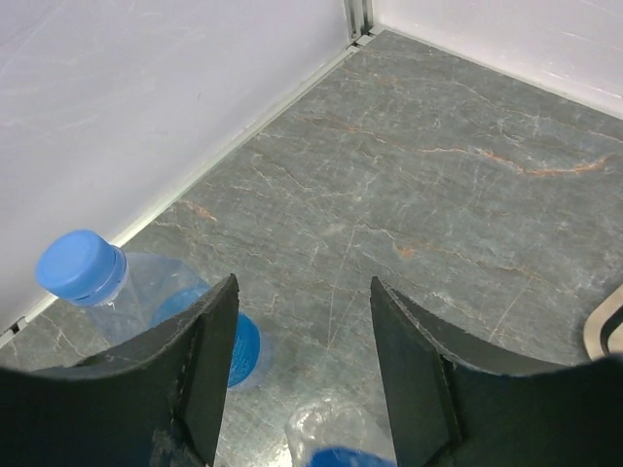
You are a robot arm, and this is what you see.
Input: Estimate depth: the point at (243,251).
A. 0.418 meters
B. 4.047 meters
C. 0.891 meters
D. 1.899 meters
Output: A
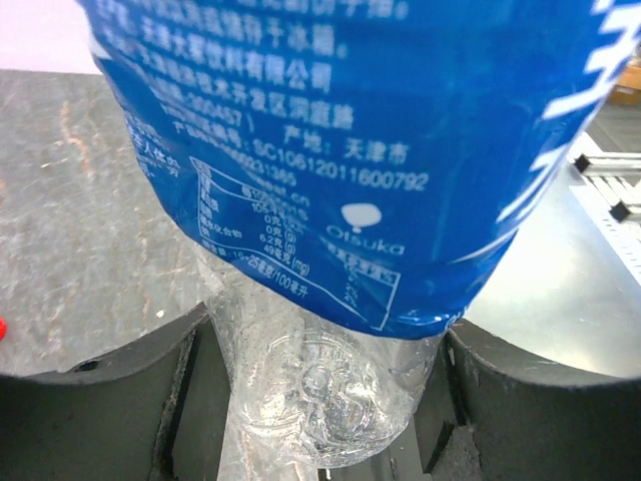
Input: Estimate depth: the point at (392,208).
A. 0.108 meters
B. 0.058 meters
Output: B
